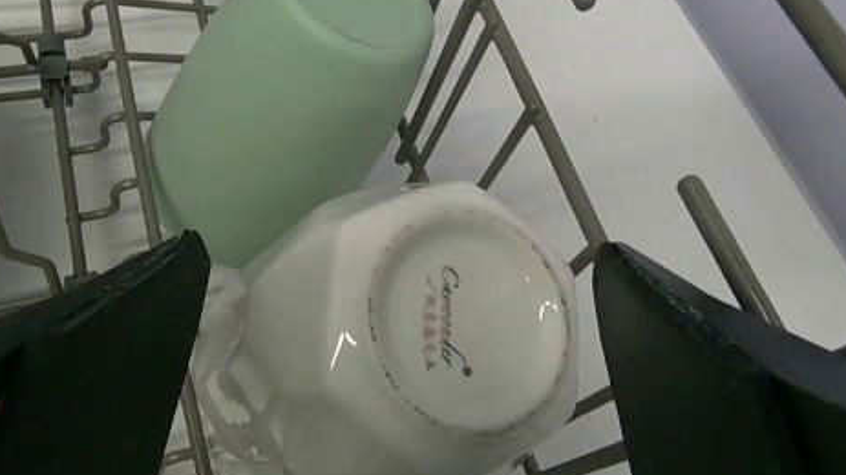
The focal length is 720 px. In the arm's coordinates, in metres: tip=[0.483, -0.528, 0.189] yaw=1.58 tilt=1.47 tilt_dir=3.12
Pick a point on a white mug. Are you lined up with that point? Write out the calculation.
White mug: at (390, 358)
Where the gripper would land if it went straight down: (398, 255)
Error right in the image: about -0.001 m
Error up in the image: about -0.023 m
Image right, in the arm's axes = (cos(yaw), sin(yaw)) = (cos(1.58), sin(1.58)) = (-0.009, 1.000)
Image up, in the arm's axes = (-sin(yaw), cos(yaw)) = (-1.000, -0.009)
Move = error right * image right + error up * image up = -0.001 * (-0.009, 1.000) + (-0.023) * (-1.000, -0.009) = (0.023, -0.001) m
Goal = tip + move = (0.483, -0.528) + (0.023, -0.001) = (0.506, -0.529) m
Length of the move = sqrt(0.023^2 + (-0.001)^2) = 0.023 m
Lined up (within 0.02 m)? 0.023 >= 0.02, so no
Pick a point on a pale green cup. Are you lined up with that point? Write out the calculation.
Pale green cup: at (285, 103)
Where the gripper would land if it went straight down: (398, 255)
Error right in the image: about -0.026 m
Error up in the image: about 0.054 m
Image right, in the arm's axes = (cos(yaw), sin(yaw)) = (cos(1.58), sin(1.58)) = (-0.009, 1.000)
Image up, in the arm's axes = (-sin(yaw), cos(yaw)) = (-1.000, -0.009)
Move = error right * image right + error up * image up = -0.026 * (-0.009, 1.000) + 0.054 * (-1.000, -0.009) = (-0.054, -0.026) m
Goal = tip + move = (0.483, -0.528) + (-0.054, -0.026) = (0.429, -0.554) m
Length of the move = sqrt((-0.054)^2 + (-0.026)^2) = 0.060 m
Lined up (within 0.02 m)? 0.060 >= 0.02, so no
